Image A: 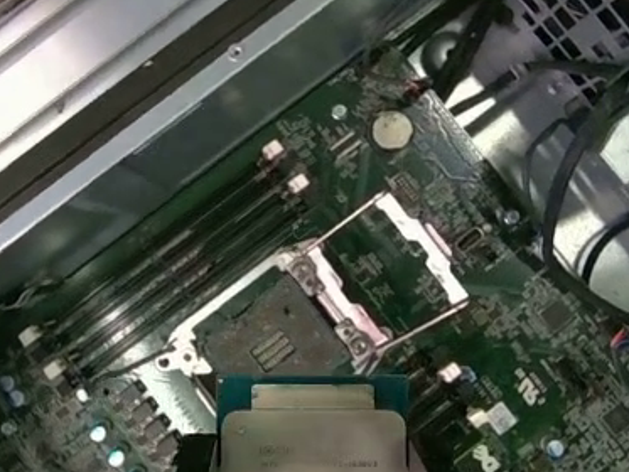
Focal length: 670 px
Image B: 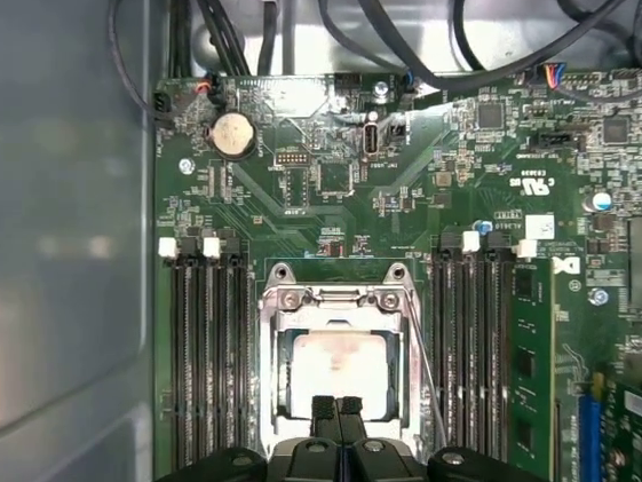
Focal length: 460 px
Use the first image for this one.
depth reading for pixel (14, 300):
30.5 cm
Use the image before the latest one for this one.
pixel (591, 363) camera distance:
34.0 cm
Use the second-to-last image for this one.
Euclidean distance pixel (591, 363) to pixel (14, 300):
28.0 cm
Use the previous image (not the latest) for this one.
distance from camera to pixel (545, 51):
35.2 cm
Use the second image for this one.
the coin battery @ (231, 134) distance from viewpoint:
21.4 cm
